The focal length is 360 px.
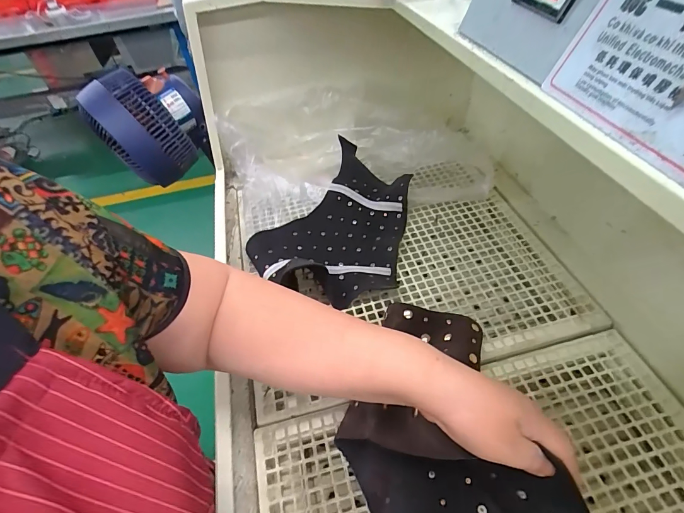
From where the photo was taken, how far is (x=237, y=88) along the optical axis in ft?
1.950

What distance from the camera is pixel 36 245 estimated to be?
17.1 centimetres

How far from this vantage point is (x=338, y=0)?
46.1 cm

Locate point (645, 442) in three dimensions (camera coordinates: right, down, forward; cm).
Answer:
(29.9, 18.4, 35.2)

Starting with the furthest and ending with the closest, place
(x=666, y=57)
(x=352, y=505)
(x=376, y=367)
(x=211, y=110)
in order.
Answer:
(x=211, y=110)
(x=352, y=505)
(x=376, y=367)
(x=666, y=57)

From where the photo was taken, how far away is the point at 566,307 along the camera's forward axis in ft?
1.509

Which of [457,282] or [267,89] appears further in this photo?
[267,89]

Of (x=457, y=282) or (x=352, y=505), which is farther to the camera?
(x=457, y=282)

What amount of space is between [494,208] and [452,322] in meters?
0.269

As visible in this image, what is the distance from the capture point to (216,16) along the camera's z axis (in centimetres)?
50.5

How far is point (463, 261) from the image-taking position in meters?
0.521

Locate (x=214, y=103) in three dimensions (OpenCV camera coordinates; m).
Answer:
(-0.215, -0.258, 0.602)

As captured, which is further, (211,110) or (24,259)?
(211,110)

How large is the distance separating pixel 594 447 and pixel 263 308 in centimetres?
35.2

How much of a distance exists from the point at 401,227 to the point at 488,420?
0.366 metres

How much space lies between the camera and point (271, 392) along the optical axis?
0.420 metres

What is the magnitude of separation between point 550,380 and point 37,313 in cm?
46.3

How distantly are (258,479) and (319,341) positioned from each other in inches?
7.80

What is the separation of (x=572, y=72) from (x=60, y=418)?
329 mm

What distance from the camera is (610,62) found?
0.638ft

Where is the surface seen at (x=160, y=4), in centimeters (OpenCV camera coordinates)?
(-86.5, -120.1, 170.3)

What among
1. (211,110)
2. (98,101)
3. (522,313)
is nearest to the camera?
(522,313)

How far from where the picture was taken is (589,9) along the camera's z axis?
210 mm
